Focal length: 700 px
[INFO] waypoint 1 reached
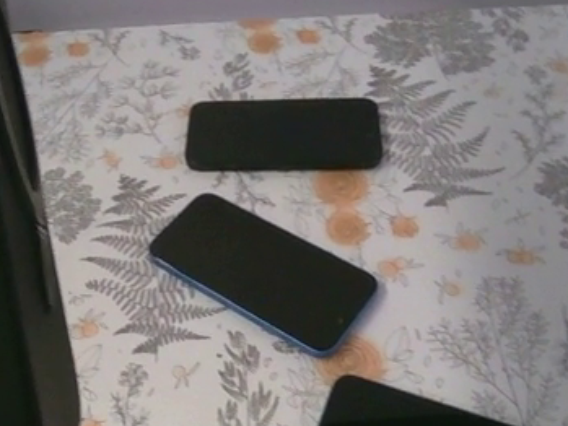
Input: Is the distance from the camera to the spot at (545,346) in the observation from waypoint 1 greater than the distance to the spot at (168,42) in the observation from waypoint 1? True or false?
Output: False
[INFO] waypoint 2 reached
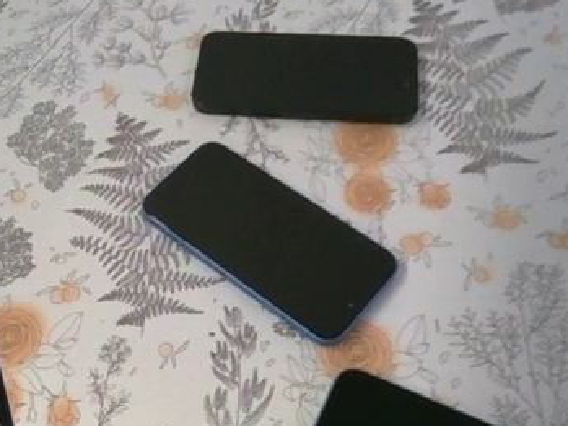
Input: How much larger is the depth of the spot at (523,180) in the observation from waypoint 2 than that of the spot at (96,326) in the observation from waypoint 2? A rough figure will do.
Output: The gap is 7 cm.
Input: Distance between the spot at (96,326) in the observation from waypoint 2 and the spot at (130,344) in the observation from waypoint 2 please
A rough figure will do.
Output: Straight line: 2 cm.
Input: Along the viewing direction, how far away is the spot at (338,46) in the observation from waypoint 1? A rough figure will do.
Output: 63 cm, roughly.
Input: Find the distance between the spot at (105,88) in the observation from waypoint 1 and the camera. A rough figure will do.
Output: Close to 59 cm.
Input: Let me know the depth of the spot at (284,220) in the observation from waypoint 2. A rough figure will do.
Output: I'd say 42 cm.
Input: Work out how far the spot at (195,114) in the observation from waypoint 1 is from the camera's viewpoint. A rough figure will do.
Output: Close to 56 cm.
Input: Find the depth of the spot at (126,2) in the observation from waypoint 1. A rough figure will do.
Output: 69 cm from the camera.
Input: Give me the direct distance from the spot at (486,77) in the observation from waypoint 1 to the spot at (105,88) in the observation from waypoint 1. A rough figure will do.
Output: Best guess: 31 cm.
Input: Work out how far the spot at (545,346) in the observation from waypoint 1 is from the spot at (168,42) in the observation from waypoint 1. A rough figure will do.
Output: Estimated: 40 cm.
